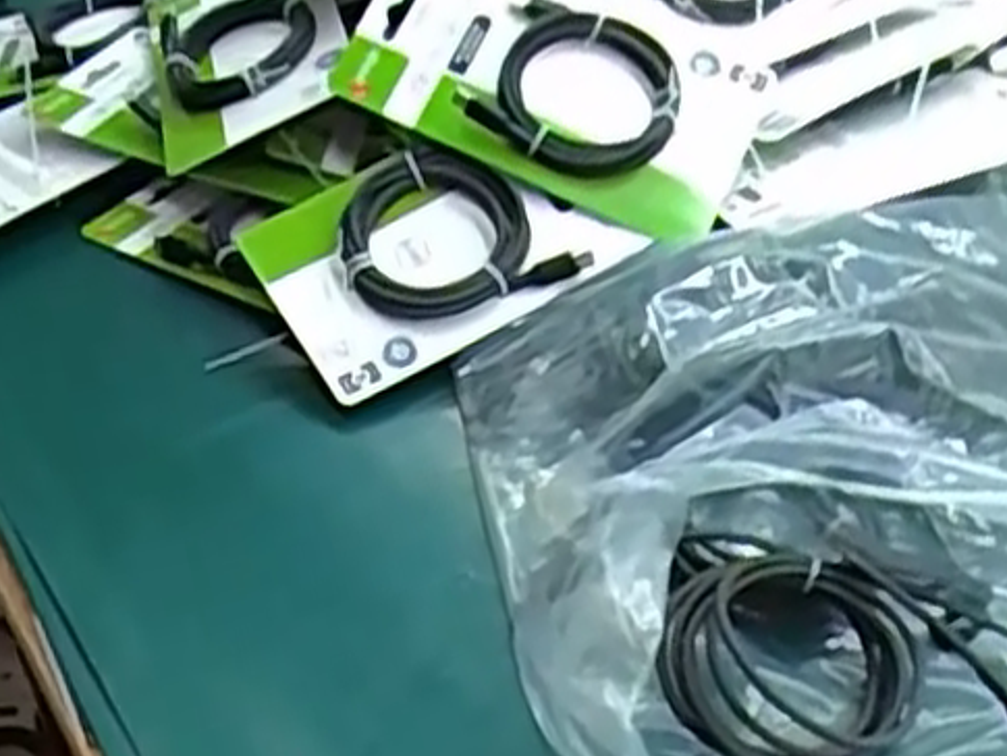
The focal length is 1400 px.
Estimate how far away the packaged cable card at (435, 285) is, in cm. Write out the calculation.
Opposite edges: (336, 403), (647, 239)
Actual span ≈ 15.3 cm
Apparent span = √((647 − 336)² + (403 − 239)²) = 352 px
Depth = focal length × actual span ÷ apparent span = 1400 × 15.3 ÷ 352 = 60.9 cm
